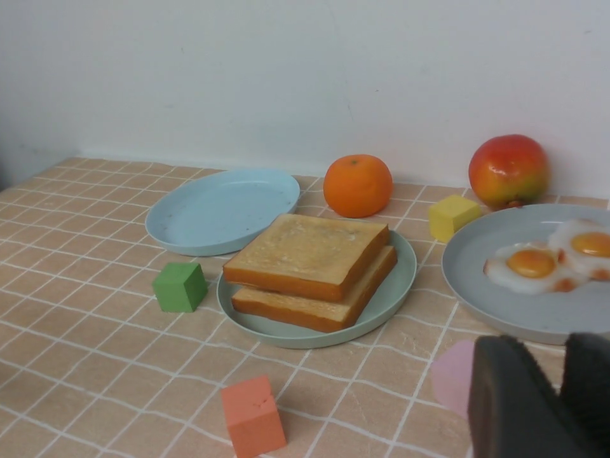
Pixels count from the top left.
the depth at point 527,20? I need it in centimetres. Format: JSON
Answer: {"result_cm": 55.2}
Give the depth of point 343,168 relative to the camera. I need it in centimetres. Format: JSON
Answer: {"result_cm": 63.1}
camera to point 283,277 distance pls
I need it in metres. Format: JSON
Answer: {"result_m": 0.483}
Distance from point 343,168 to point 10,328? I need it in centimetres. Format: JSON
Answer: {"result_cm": 38.1}
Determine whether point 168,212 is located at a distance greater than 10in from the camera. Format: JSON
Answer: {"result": true}
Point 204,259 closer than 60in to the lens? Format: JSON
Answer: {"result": true}
